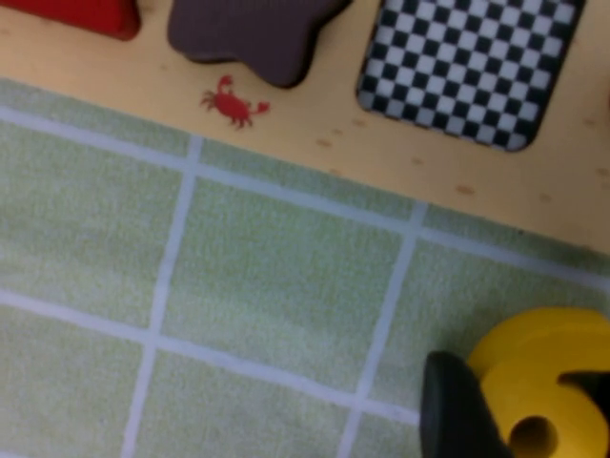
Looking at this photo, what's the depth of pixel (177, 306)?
About 14.1 centimetres.
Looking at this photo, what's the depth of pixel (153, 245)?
About 13.8 centimetres.
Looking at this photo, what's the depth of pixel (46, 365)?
About 14.7 centimetres.
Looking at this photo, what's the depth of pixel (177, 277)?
About 13.9 centimetres.
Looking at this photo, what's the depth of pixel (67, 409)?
About 15.0 centimetres.
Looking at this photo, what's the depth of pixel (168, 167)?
About 13.4 centimetres.
